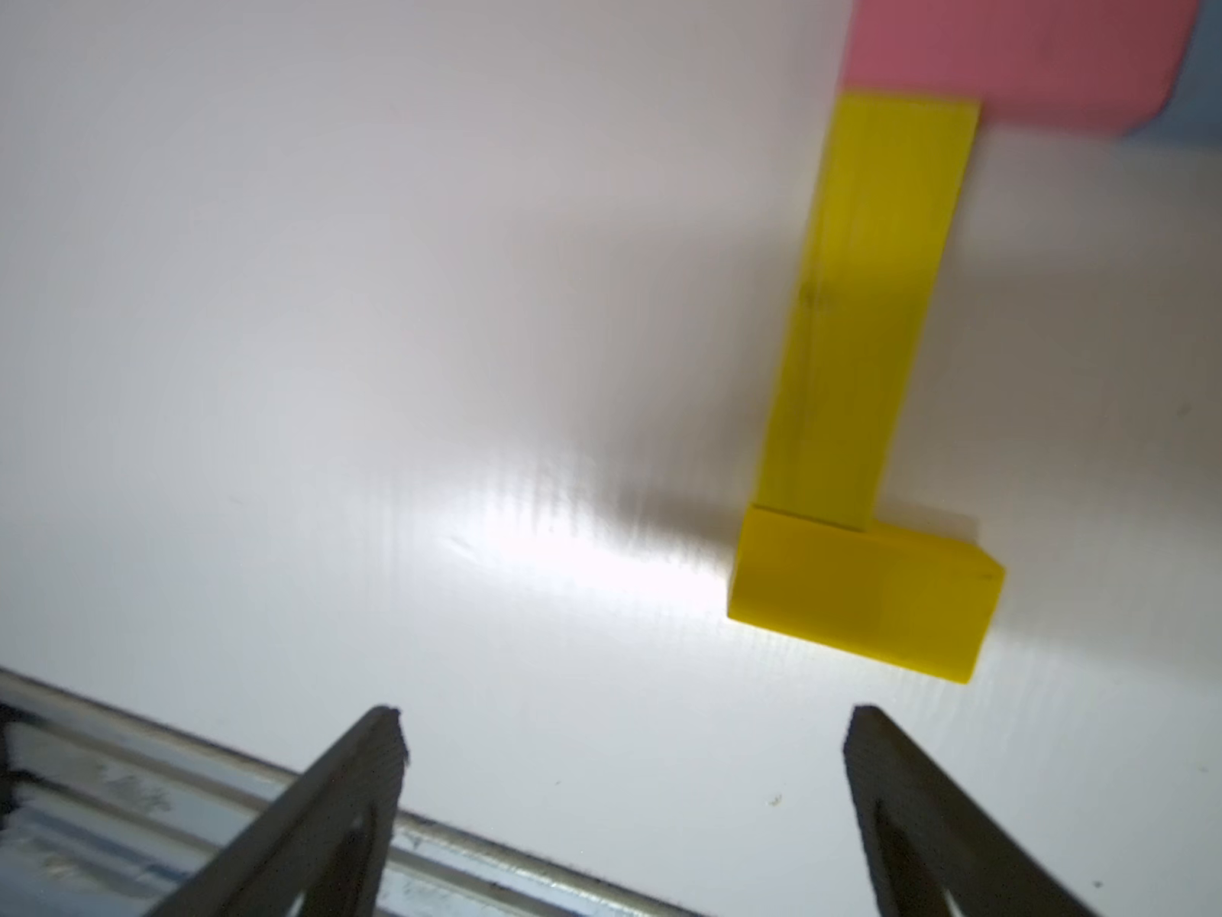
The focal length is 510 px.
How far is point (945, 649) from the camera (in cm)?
12.3
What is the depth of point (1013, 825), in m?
0.141
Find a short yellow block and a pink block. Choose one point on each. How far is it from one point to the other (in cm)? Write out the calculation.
Short yellow block: at (892, 594), depth ~ 12.3 cm
Pink block: at (1075, 65), depth ~ 10.0 cm
Gap in the image plane ~ 10.5 cm
Depth gap = 12.3 - 10.0 = 2.3 cm
Total distance = sqrt(gap in the image plane**2 + depth gap**2) = sqrt(10.5**2 + 2.3**2) = 10.7 cm
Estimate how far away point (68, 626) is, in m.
0.194
